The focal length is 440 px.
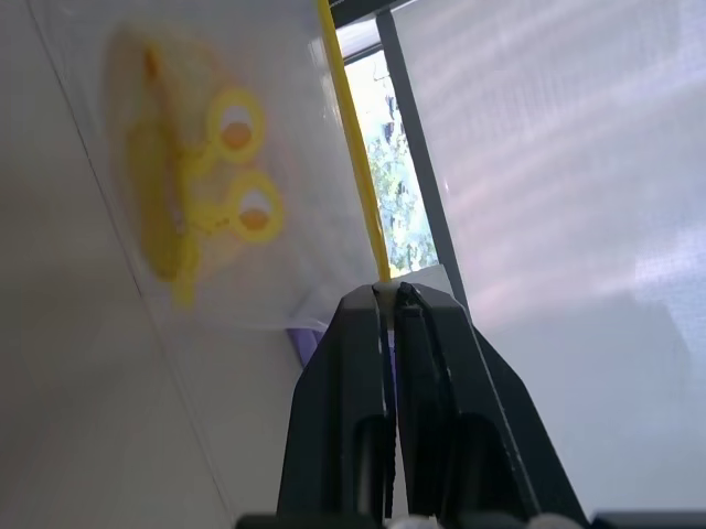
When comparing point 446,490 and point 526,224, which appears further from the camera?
point 526,224

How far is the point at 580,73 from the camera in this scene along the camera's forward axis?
708 mm

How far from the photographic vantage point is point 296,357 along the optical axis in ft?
1.176

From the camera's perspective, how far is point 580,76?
0.708 m

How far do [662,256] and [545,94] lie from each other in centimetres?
32.6

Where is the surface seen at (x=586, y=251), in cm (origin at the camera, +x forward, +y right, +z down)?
(72.4, 40.0, -1.8)

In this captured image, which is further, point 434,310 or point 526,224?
point 526,224

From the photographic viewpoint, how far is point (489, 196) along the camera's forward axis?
0.778m

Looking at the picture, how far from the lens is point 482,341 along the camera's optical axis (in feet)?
0.238

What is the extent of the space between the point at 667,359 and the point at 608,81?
0.461 metres

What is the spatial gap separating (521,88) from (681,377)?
0.543 metres

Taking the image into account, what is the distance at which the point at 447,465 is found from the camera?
0.065m

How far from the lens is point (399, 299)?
0.090m

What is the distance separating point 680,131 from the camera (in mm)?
665

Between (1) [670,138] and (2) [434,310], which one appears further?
(1) [670,138]

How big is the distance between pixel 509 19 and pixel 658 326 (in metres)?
0.570

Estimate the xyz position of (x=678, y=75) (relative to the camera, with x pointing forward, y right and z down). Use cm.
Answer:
(65.7, 50.7, -28.6)

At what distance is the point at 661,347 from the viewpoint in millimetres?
695

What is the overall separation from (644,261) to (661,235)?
4.8 cm

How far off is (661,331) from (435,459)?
0.802m

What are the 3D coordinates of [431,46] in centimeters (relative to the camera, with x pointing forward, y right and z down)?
(79.7, 15.6, -39.8)
